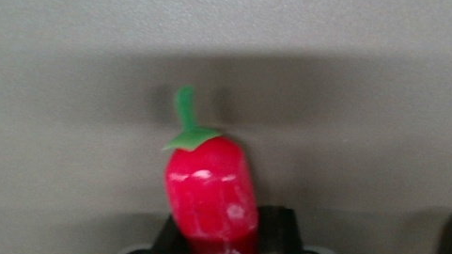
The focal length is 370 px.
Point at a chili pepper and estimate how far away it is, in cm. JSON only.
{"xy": [208, 179], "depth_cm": 12.4}
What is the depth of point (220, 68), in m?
0.143
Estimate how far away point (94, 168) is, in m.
0.149
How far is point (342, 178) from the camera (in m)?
0.152
